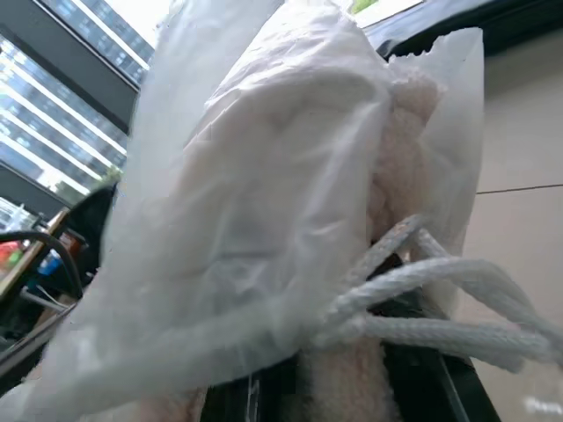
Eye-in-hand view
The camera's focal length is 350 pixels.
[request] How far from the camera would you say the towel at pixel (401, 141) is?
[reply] about 79 mm
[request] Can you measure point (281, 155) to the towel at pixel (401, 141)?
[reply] about 28 mm
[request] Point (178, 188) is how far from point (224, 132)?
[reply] about 16 mm
